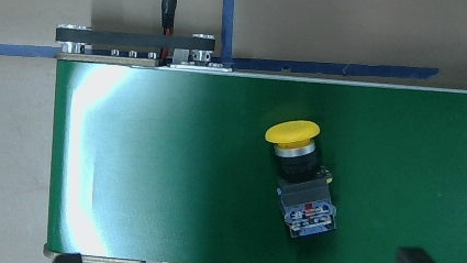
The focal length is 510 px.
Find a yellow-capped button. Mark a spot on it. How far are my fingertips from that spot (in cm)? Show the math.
Where the fingertips would meet: at (234, 262), depth ≈ 16.0 cm
Yellow-capped button: at (291, 134), depth ≈ 36.5 cm
Ahead = object depth - fingertip depth = 36.5 - 16.0 = 20.5 cm
Right of the fingertips ≈ 5.7 cm
Down from the fingertips ≈ -1.8 cm
Straight-line distance = √(ahead² + right² + down²) = √(20.5² + 5.7² + (-1.8)²) = 21.4 cm
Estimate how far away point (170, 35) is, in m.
0.446
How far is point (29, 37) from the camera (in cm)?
45.6
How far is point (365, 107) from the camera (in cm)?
37.7
